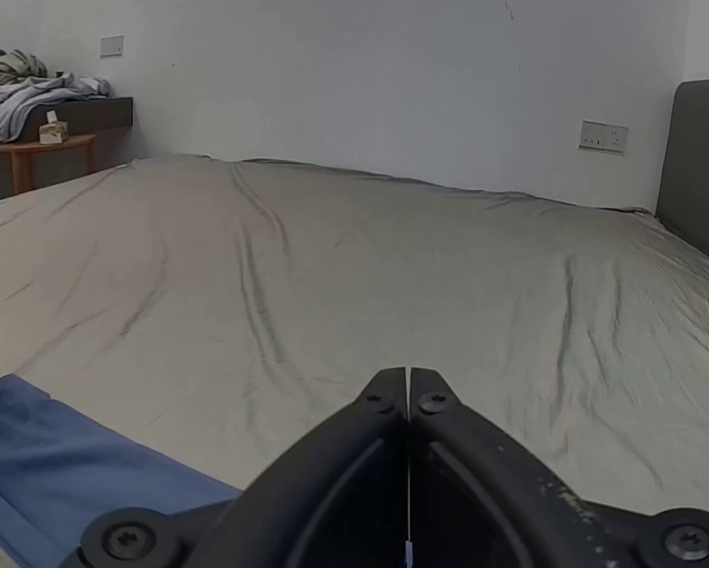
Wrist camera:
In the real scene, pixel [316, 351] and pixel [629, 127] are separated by 52.0 inches, point to point.
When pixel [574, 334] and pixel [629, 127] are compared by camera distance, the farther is pixel [629, 127].
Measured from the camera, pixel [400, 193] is 48.9 inches away.
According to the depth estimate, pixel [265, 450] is 14.5 inches from the camera.
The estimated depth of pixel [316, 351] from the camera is 20.1 inches.
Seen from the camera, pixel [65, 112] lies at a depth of 48.6 inches.
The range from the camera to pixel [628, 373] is 17.8 inches.
